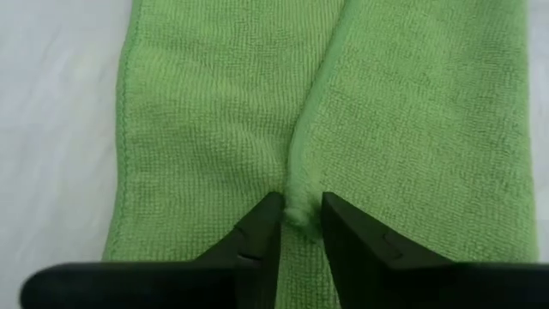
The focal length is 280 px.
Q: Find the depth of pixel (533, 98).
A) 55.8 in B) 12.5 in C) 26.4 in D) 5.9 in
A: D) 5.9 in
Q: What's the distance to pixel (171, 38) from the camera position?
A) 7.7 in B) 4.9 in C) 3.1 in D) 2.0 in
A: B) 4.9 in
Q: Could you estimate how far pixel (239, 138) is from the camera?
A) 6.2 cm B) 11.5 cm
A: B) 11.5 cm
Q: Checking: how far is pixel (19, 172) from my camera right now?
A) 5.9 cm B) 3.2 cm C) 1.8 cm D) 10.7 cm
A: D) 10.7 cm
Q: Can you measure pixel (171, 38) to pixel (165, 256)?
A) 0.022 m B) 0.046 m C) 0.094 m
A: C) 0.094 m
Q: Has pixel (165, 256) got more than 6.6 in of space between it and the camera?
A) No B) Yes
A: A) No
